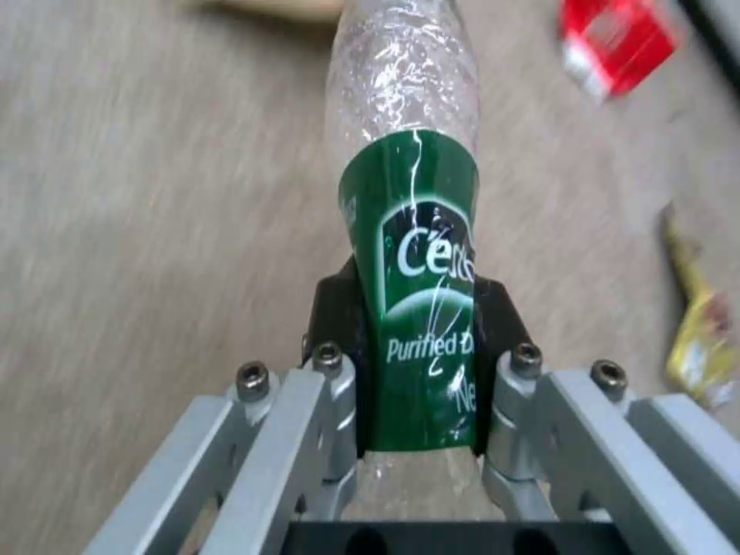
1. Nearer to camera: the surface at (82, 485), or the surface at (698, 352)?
The surface at (82, 485).
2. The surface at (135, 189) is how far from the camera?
18.7 centimetres.
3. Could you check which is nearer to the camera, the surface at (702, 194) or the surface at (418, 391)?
The surface at (418, 391).
